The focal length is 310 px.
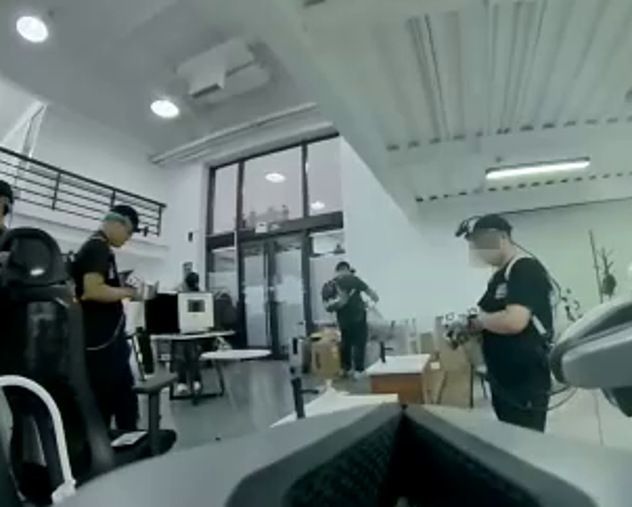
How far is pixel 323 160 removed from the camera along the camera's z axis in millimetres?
5927

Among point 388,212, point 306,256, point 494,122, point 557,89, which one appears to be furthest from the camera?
point 306,256

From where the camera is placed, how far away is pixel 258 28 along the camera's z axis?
148.4cm

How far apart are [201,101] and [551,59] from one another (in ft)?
18.97

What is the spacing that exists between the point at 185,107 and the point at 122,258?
321.2cm

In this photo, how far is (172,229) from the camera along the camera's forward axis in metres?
7.05

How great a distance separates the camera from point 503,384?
1182 mm

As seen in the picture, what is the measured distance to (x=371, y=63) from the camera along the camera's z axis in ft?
6.59

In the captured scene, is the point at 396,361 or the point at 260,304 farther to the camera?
the point at 260,304

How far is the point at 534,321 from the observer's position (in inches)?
43.97

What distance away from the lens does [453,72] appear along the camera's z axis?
199.5 centimetres

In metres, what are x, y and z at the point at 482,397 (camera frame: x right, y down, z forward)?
(1.822, 1.672, 3.056)

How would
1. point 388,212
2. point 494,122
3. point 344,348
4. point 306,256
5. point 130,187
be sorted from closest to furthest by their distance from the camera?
point 494,122
point 344,348
point 388,212
point 306,256
point 130,187

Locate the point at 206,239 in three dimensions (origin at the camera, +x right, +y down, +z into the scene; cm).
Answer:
(-234.5, -28.6, 683.3)

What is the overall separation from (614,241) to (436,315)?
2972mm

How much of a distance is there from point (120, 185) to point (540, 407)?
7.70 m

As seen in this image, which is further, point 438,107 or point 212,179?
point 212,179

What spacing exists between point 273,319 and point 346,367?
2.03 meters

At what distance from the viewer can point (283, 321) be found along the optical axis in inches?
226.18

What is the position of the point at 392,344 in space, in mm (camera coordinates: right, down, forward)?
(1091, 1360, 4461)

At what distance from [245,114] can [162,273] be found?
378.5 cm

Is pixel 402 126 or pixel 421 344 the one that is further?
pixel 421 344

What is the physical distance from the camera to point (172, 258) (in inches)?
270.87
